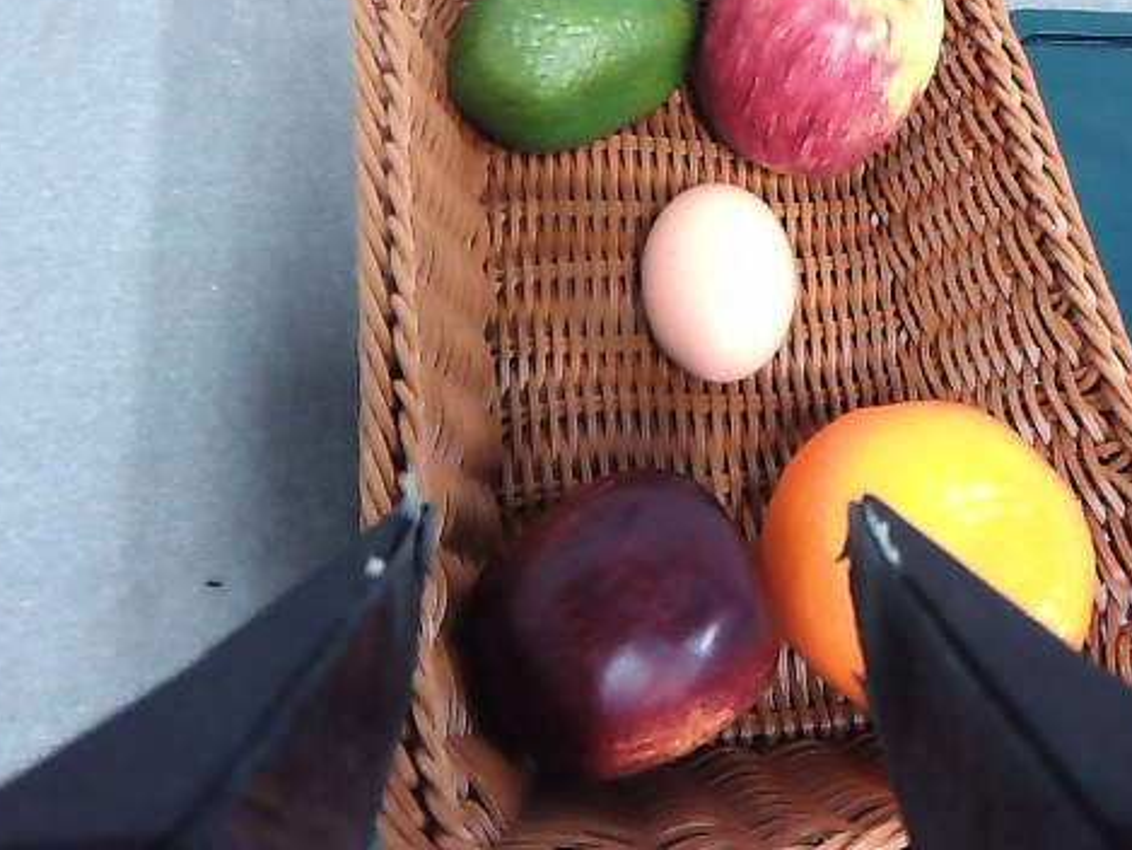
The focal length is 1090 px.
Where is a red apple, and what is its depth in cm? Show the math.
Position in the image: (824, 27)
Opposite edges: (710, 12), (925, 84)
Size in the image = sqrt((925 - 710)**2 + (84 - 12)**2) = 227 px
Real size ~ 6.6 cm
Distance from the camera = focal length * real size / size in the image = 1090 * 6.6 / 227 = 31.7 cm
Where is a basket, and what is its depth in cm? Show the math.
Position in the image: (517, 380)
Opposite edges: (360, 338), (1120, 324)
Size in the image = sqrt((1120 - 360)**2 + (338 - 324)**2) = 760 px
Real size ~ 19.7 cm
Distance from the camera = focal length * real size / size in the image = 1090 * 19.7 / 760 = 28.3 cm
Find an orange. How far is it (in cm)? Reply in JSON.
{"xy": [947, 464], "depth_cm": 25.6}
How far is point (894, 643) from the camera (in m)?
0.106
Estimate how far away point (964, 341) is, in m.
0.323
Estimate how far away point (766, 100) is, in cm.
31.8
